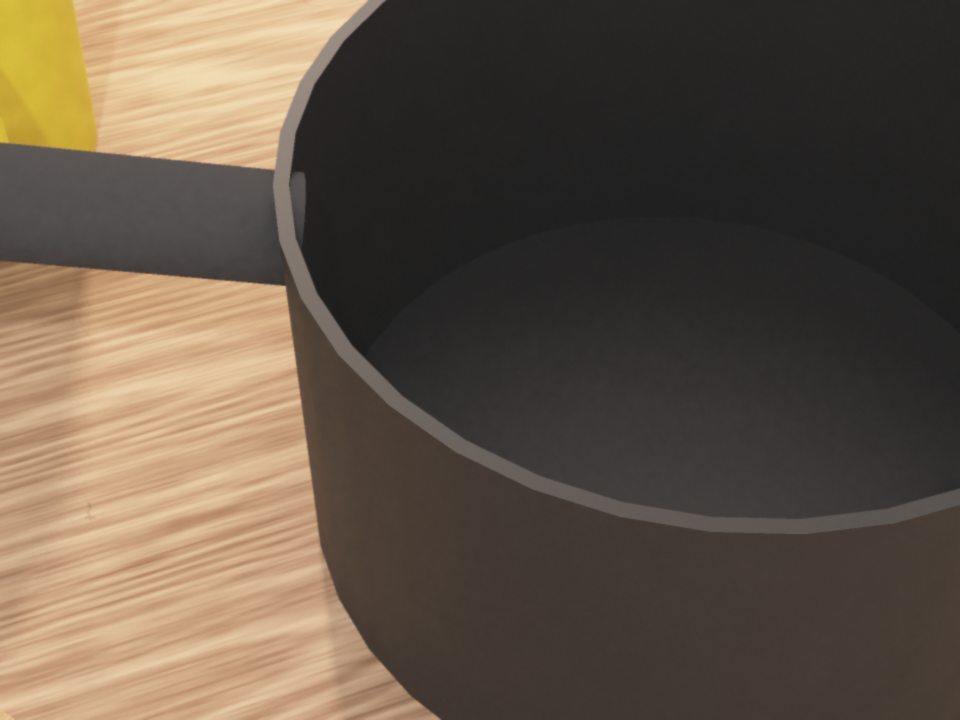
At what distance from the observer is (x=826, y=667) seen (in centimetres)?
34.7

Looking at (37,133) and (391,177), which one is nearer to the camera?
(391,177)

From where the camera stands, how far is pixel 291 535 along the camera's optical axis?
0.428m

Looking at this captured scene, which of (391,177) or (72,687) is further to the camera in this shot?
(391,177)

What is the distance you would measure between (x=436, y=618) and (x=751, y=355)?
125 mm

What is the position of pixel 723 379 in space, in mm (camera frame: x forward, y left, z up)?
(454, -56, -5)

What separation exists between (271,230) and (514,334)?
0.112 m

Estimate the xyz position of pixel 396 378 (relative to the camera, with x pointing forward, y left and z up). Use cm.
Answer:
(45.3, 1.9, -0.4)

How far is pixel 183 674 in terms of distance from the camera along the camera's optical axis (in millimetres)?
404

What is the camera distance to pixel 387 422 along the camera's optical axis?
1.094 feet

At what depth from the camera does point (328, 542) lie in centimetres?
40.7

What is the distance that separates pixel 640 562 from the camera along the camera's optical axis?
1.059ft

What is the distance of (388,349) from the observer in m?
0.459

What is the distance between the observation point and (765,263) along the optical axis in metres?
0.478

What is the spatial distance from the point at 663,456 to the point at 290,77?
0.531 ft

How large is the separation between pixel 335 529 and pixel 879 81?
160mm

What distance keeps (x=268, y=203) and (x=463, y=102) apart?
3.55 inches

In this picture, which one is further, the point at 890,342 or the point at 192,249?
the point at 890,342

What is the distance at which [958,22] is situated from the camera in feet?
1.368

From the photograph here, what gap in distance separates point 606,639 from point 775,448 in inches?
4.36

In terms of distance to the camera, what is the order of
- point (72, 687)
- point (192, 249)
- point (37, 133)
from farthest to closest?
point (37, 133), point (72, 687), point (192, 249)

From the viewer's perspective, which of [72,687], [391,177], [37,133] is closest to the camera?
[72,687]

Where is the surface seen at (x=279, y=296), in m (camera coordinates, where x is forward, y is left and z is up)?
(0.475, 0.049, 0.015)
